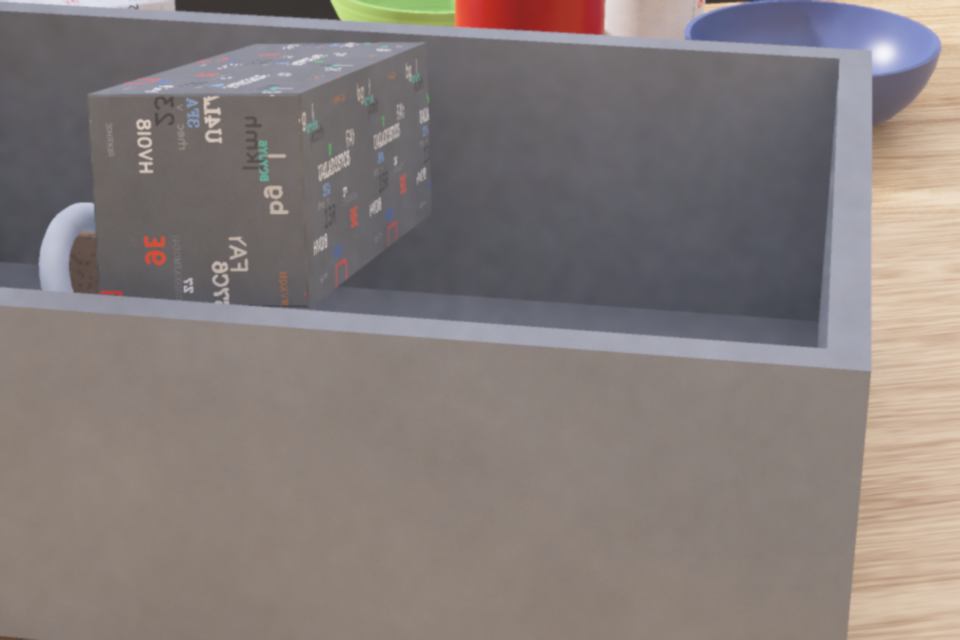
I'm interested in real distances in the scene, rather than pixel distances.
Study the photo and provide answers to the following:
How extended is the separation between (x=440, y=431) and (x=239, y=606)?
0.311ft

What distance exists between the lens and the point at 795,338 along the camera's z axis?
950 millimetres

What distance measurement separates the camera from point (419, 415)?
687mm

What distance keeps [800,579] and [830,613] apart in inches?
0.58

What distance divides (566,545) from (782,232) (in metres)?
0.293

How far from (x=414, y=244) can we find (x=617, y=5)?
12.92 inches

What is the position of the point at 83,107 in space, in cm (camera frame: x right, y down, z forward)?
(-17.0, -9.1, 97.8)

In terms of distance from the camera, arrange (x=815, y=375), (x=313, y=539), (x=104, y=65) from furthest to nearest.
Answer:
(x=104, y=65) → (x=313, y=539) → (x=815, y=375)

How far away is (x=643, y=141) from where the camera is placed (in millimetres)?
944

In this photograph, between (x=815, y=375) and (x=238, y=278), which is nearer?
(x=815, y=375)

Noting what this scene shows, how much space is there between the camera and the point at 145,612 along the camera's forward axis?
732mm

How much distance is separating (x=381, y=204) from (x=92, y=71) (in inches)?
8.35

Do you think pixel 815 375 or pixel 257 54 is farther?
pixel 257 54

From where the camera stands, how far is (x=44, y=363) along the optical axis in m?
0.700

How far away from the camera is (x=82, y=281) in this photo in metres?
0.914

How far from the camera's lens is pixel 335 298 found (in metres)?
0.983

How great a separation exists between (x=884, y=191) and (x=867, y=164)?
1.026 ft

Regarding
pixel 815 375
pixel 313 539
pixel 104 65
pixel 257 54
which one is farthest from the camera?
pixel 104 65

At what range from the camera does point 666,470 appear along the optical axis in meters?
0.681

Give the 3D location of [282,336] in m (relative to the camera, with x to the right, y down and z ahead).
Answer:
(-0.059, 0.005, 0.683)

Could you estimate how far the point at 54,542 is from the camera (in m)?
0.727

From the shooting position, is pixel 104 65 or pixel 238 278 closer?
pixel 238 278

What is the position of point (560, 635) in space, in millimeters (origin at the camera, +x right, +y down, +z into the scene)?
(25, 99, 712)
